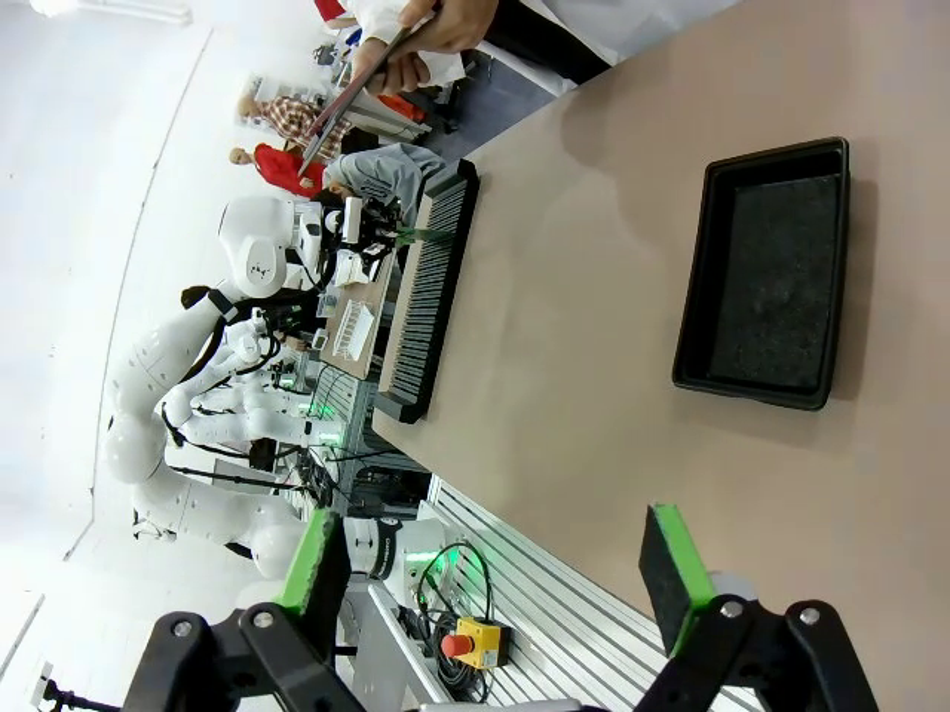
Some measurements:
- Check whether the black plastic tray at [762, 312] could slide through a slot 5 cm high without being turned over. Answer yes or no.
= Yes.
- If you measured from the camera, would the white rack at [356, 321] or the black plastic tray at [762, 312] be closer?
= black plastic tray
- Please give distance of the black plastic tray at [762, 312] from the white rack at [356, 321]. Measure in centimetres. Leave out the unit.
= 195.7
